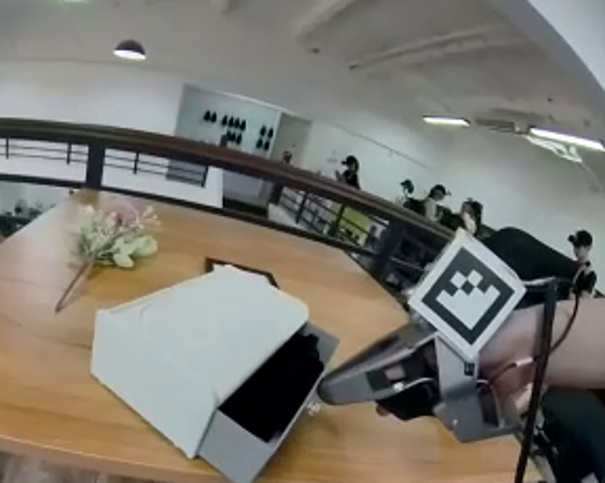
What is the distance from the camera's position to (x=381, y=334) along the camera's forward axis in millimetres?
682

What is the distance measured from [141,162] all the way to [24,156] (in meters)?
2.299

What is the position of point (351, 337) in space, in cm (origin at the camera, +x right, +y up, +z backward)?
(10.0, -17.5, -61.3)

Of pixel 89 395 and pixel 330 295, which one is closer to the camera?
pixel 89 395

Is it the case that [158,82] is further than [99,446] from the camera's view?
Yes

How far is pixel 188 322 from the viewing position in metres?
0.290

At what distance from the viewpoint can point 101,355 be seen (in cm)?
24.4

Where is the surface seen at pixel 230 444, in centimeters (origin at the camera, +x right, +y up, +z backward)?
(-4.6, -15.4, -20.7)

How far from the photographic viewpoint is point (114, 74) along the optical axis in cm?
488.5

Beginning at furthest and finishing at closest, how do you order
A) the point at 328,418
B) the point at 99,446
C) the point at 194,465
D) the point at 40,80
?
the point at 40,80
the point at 328,418
the point at 194,465
the point at 99,446

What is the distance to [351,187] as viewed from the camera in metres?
1.407

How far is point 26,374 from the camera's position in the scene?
0.210 m

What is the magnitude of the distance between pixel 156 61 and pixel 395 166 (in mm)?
4957

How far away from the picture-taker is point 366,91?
644.9 centimetres

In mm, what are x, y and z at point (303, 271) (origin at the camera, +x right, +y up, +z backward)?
(4, -80, -881)

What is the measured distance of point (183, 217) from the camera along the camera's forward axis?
977 millimetres

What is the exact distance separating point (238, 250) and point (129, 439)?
0.652 metres

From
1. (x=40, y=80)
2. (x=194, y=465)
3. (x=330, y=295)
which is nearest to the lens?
(x=194, y=465)

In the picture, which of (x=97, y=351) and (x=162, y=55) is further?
(x=162, y=55)

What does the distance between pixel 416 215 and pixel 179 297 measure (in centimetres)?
141.6

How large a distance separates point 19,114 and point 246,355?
22.363ft

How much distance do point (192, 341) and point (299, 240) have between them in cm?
96.4

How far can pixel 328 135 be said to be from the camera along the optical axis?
653.9 centimetres
